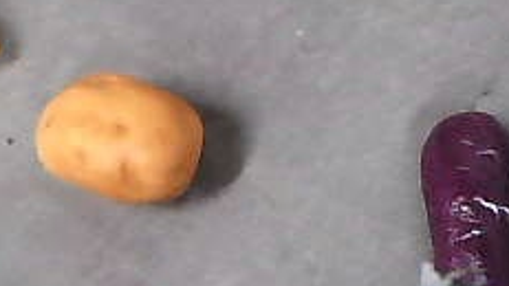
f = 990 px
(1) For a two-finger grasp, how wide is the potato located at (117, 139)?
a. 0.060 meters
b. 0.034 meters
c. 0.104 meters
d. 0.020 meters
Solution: a. 0.060 meters
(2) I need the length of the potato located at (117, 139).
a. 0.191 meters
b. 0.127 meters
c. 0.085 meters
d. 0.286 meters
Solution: c. 0.085 meters
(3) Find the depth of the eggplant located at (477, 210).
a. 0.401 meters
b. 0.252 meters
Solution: a. 0.401 meters
